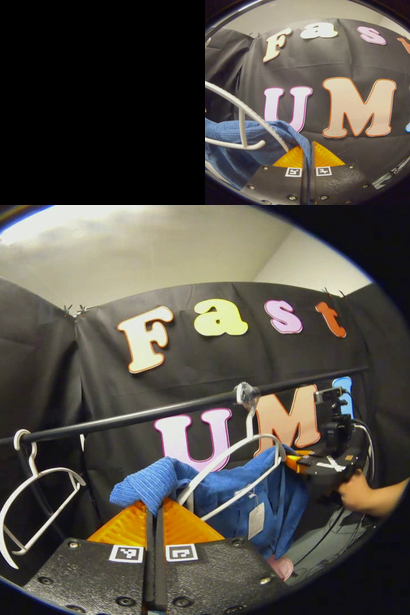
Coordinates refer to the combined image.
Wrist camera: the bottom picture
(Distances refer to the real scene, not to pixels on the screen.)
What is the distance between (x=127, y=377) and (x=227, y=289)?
690 mm

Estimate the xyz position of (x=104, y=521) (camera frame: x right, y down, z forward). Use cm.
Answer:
(-49.5, 70.4, 70.6)

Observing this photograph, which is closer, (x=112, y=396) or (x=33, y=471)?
(x=33, y=471)

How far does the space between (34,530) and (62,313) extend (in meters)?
1.10

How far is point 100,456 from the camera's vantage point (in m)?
0.73

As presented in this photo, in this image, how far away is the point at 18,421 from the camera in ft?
1.05

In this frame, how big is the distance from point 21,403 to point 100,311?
0.67 metres

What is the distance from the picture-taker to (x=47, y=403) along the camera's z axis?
0.47m

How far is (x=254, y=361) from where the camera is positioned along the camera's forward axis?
2.267 ft

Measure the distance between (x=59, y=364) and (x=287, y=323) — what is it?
103.2cm

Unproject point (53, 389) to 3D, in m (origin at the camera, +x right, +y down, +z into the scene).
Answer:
(-0.556, -0.096, 0.502)

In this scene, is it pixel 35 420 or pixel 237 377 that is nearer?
pixel 35 420

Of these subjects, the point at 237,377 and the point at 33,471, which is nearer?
the point at 33,471

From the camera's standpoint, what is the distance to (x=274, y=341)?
69.7 centimetres

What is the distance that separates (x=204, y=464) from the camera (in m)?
0.72

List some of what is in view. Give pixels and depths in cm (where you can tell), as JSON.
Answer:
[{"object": "paper tag", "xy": [256, 520]}, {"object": "blue garment", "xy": [228, 489]}, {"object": "black rail", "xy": [154, 412], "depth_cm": 21.6}]

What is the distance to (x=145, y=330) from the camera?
0.70 m

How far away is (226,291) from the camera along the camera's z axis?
2.295ft
